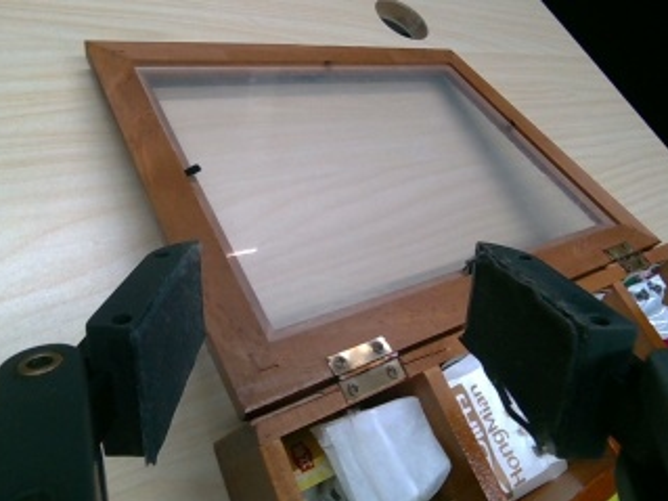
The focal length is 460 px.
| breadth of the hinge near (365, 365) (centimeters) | 1.6 |
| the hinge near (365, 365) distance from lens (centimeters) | 14.7 |
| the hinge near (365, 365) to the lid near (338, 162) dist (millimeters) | 145 |
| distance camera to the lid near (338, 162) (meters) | 0.262 |
